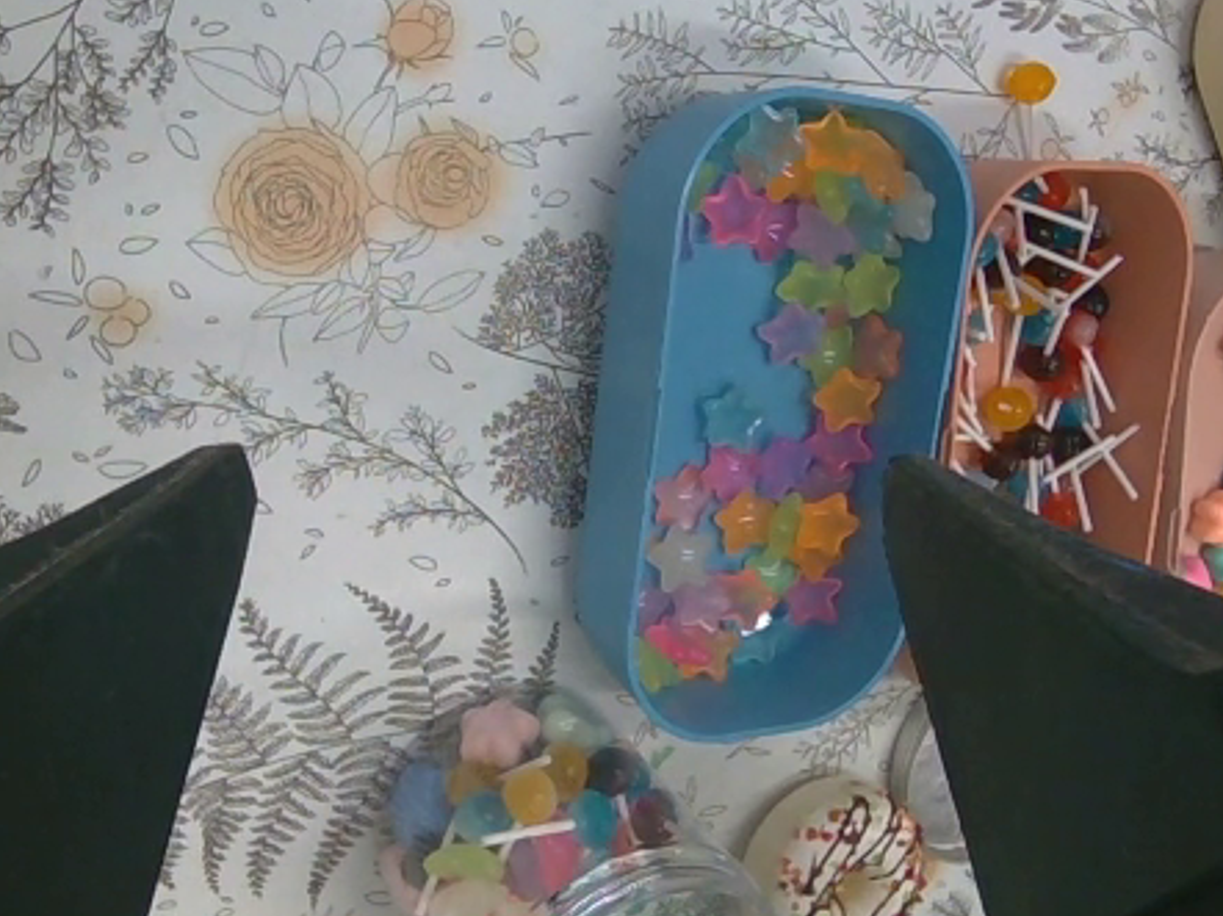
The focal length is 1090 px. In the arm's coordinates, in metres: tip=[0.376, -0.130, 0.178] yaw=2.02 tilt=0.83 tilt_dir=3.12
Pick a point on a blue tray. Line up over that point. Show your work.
Blue tray: at (665, 322)
Spot straight below the gripper: (308, 329)
Offset right in the picture ≈ 0.082 m
Offset up in the picture ≈ 0.003 m
Picture right, in the arm's axes = (cos(yaw), sin(yaw)) = (cos(2.02), sin(2.02)) = (-0.434, 0.901)
Picture up, in the arm's axes = (-sin(yaw), cos(yaw)) = (-0.901, -0.434)
Move = offset right × picture right + offset up × picture up = 0.082 × (-0.434, 0.901) + 0.003 × (-0.901, -0.434) = (-0.038, 0.073) m
Target = tip + move = (0.376, -0.130) + (-0.038, 0.073) = (0.338, -0.057) m
Distance to move = √((-0.038)² + 0.073²) = 0.082 m
Lined up before moving (within 0.02 m)? 0.082 ≥ 0.02, so no
